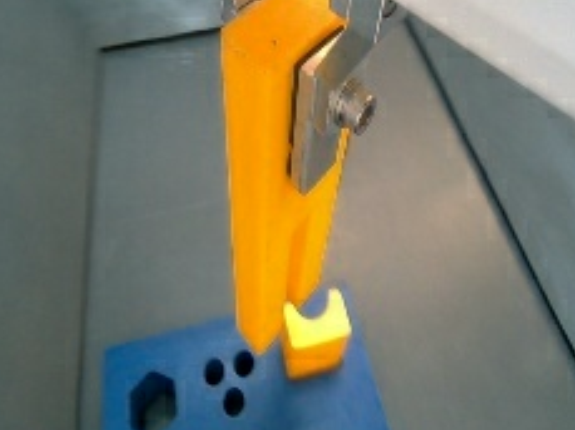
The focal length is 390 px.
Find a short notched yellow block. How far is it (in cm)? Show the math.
Position in the image: (312, 348)
Endpoints: (286, 340), (350, 327)
Span in the image = sqrt((350 - 286)^2 + (340 - 327)^2) = 65 px
Physical span ≈ 5.0 cm
Depth = focal length * physical span / span in the image = 390 * 5.0 / 65 = 30.0 cm
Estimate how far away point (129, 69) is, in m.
0.593
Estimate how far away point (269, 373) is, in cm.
34.1
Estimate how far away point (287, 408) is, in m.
0.328
